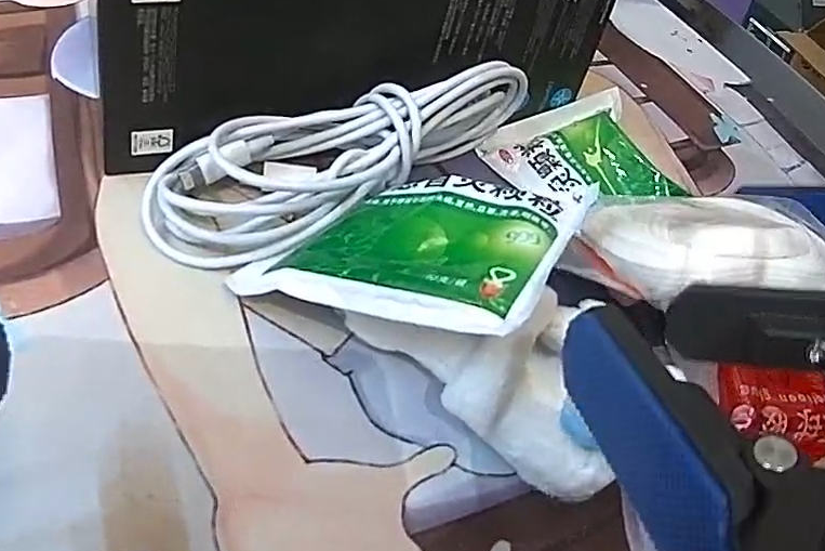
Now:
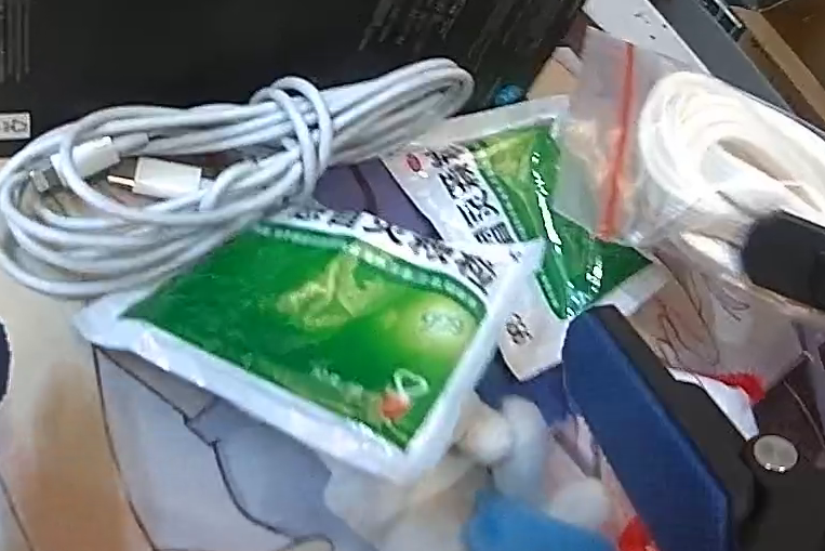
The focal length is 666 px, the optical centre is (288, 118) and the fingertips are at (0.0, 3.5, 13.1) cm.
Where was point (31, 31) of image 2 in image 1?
[177, 57]
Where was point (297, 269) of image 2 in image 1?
[409, 221]
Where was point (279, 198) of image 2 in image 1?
[384, 177]
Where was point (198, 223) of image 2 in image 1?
[324, 194]
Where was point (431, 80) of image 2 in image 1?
[493, 77]
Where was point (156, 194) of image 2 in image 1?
[282, 185]
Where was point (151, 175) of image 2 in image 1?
[276, 173]
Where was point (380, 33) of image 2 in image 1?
[448, 46]
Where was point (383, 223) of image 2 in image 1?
[469, 181]
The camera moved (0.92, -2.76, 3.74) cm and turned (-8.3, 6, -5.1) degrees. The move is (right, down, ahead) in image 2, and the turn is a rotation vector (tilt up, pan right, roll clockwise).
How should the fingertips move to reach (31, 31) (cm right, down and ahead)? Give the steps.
Match in image 1: (177, 57)
Lens distortion: small
With the camera's turn undone = (177, 57) rotated by (8.3, -6, 5.1) degrees = (111, -58)
Parallax in y = -58 - 31 = -89 px
Pixels from centre = -58 - 118 = -176 px
Depth = (focal length * move down - pixels from centre * move ahead) / parallax = (666 * (-2.76) - (-176) * 3.74) / (-89) = (-1838.16 - (-658.24)) / (-89) = -1179.92 / (-89) = 13.3 cm
Right of the camera: about -5.5 cm
Down from the camera: about -1.8 cm
Offset = (right, down, depth) - fingertips = (-5.5, -1.8, 13.3) - (0.0, 3.5, 13.1) = (-5.5, -5.3, 0.2) cm
Between the fingers? no
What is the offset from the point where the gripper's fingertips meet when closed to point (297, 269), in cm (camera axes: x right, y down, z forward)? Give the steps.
Match in image 1: (409, 221)
Lens distortion: small
With the camera's turn undone = (409, 221) rotated by (8.3, -6, 5.1) degrees = (332, 130)
Parallax in y = 130 - 269 = -139 px
Pixels from centre = 130 - 118 = 12 px
Depth = (focal length * move down - pixels from centre * move ahead) / parallax = (666 * (-2.76) - 12 * 3.74) / (-139) = (-1838.16 - 44.88) / (-139) = -1883.04 / (-139) = 13.5 cm
Right of the camera = (x - centre x) * depth / focal length = (297 - 288) * 13.5 / 666 = 0.2 cm
Down from the camera = (y - centre y) * depth / focal length = (269 - 118) * 13.5 / 666 = 3.1 cm
Offset = (right, down, depth) - fingertips = (0.2, 3.1, 13.5) - (0.0, 3.5, 13.1) = (0.2, -0.4, 0.4) cm
Between the fingers? maybe
